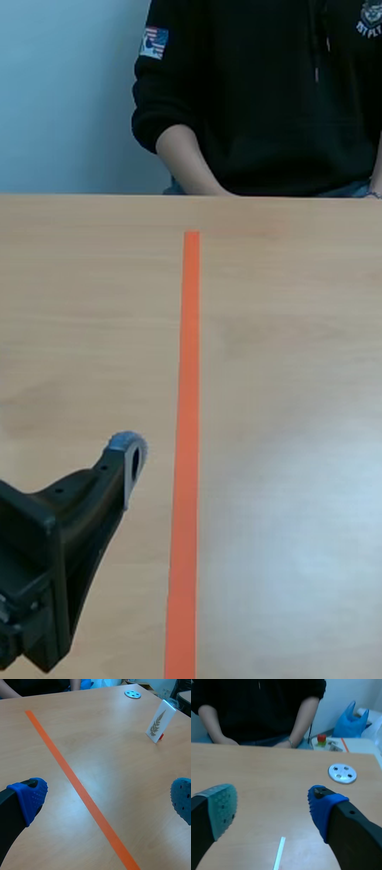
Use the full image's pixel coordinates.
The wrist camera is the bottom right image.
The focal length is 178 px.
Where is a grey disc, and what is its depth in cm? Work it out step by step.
Pixel: (342, 773)
Edge pixels: (328, 770), (356, 776)
Apparent size = sqrt((356 - 328)^2 + (776 - 770)^2) = 29 px
Physical size: about 7.4 cm
Distance = focal length * physical size / apparent size = 178 * 7.4 / 29 = 45.4 cm
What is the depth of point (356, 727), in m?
1.39
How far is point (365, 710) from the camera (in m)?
1.49
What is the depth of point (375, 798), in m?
0.44
